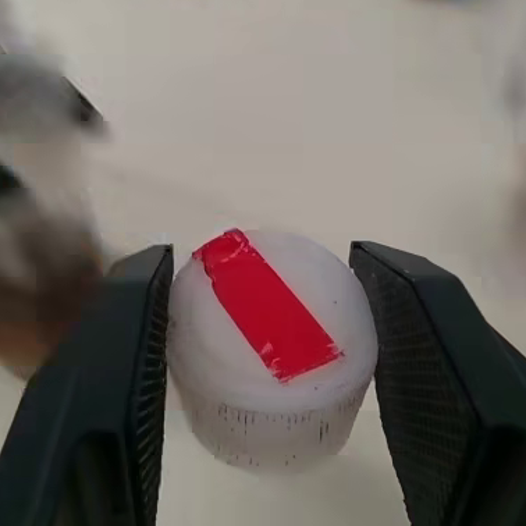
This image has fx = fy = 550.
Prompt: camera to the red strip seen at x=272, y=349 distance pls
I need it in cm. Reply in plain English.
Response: The camera sees the red strip seen at x=272, y=349 at a depth of 7.7 centimetres.

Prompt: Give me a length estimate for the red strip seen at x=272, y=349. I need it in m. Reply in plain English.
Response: The physical length of the red strip seen at x=272, y=349 comes to roughly 0.026 metres.

